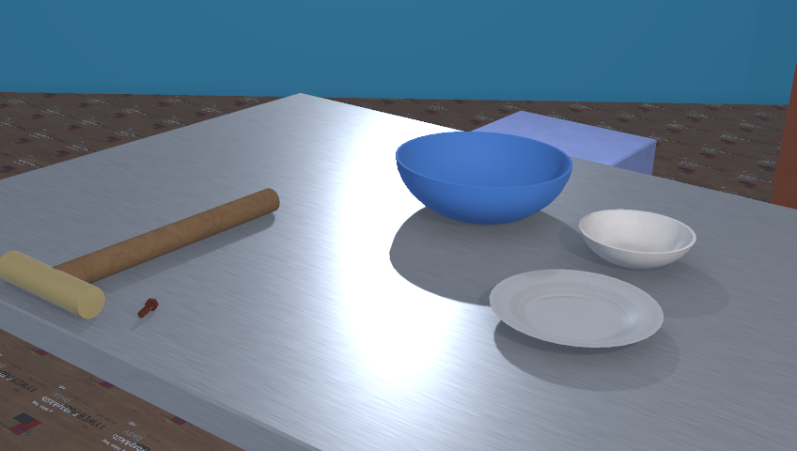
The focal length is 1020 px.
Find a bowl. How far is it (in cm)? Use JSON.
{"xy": [636, 238], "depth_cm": 100.3}
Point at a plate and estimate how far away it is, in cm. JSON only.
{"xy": [576, 308], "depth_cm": 86.2}
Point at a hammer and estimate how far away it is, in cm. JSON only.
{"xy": [125, 255], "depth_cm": 89.4}
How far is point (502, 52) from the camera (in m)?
4.378
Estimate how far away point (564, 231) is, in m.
1.031
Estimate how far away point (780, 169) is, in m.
3.137
